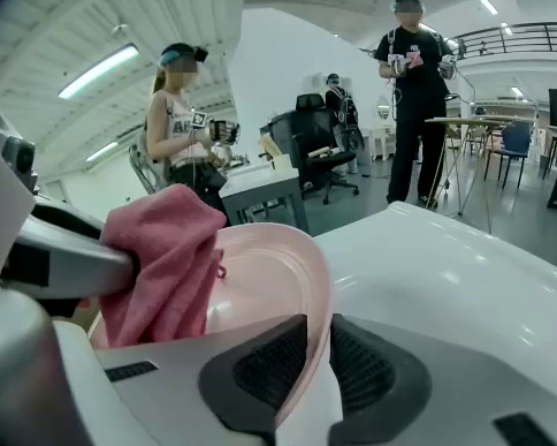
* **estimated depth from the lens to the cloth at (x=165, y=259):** 0.109 metres.
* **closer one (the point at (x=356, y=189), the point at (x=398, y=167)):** The point at (x=398, y=167).
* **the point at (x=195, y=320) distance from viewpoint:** 0.127 metres.
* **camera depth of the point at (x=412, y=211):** 0.219 metres.
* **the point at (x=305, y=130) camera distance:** 1.904 metres.
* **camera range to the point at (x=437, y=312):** 0.097 metres.
